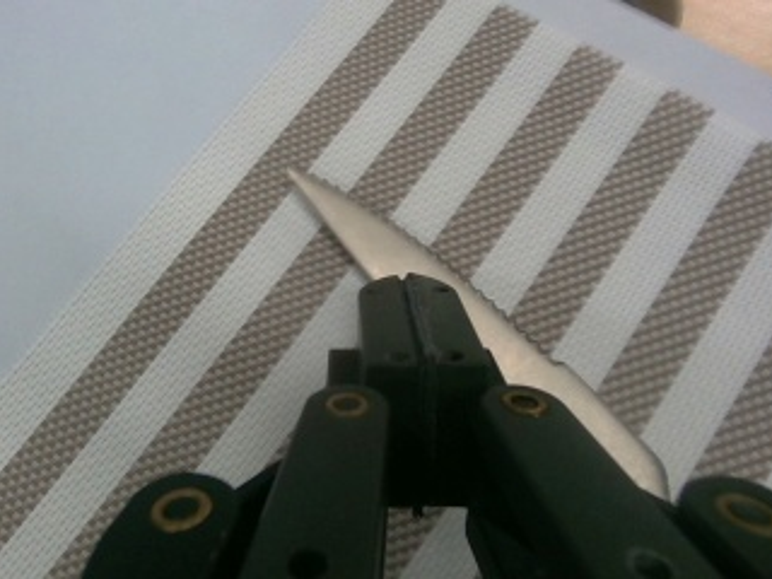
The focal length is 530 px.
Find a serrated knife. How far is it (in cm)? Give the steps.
Pixel: (387, 247)
Endpoints: (287, 177), (662, 465)
Size in pixels = sqrt((662 - 287)^2 + (465 - 177)^2) = 473 px
Real size ≈ 9.6 cm
Depth = focal length * real size / size in pixels = 530 * 9.6 / 473 = 10.8 cm
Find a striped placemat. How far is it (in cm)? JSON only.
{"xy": [592, 218], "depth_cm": 11.5}
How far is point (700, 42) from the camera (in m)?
0.125
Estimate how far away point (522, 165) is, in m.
0.120
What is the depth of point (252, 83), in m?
0.131
